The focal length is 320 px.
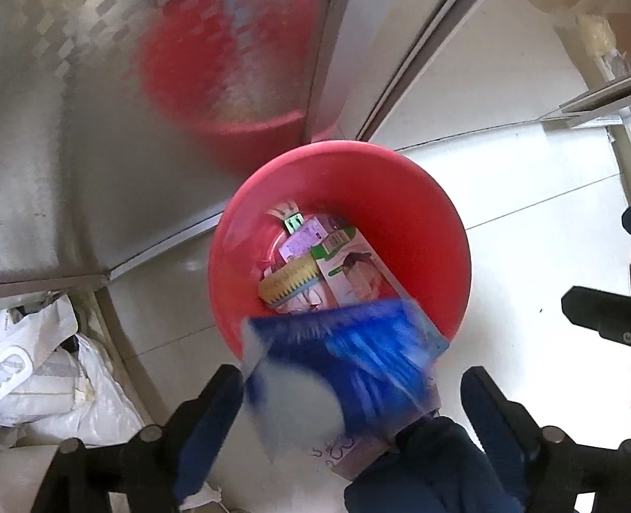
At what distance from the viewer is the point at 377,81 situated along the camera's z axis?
0.204m

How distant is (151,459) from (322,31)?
17.0cm

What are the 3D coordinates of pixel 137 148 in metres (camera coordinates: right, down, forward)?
(-0.113, -0.068, 0.169)

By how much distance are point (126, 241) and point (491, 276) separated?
22.90 inches

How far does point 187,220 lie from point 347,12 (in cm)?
34.4

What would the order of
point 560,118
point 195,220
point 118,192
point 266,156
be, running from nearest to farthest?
point 118,192, point 266,156, point 195,220, point 560,118

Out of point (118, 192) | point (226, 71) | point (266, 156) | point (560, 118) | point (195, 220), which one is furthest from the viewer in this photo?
point (560, 118)

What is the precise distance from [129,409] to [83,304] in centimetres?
16.5

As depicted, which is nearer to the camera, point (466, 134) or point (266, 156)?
point (266, 156)

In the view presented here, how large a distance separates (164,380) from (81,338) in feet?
0.596

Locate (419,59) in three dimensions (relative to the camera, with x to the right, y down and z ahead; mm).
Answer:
(64, -131, 172)

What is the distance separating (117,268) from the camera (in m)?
0.415

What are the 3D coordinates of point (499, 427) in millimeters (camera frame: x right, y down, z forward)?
(54, 50, 73)

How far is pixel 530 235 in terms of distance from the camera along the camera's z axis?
0.533 m

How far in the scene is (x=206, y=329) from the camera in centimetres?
48.7

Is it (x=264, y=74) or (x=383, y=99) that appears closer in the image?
(x=264, y=74)

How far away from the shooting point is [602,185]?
57.0 centimetres

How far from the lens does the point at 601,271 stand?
0.568m

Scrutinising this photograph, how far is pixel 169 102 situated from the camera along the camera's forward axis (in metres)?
0.138

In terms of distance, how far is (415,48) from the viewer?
0.530 ft

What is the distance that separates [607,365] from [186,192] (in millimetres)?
1045

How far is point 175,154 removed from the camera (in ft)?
0.662
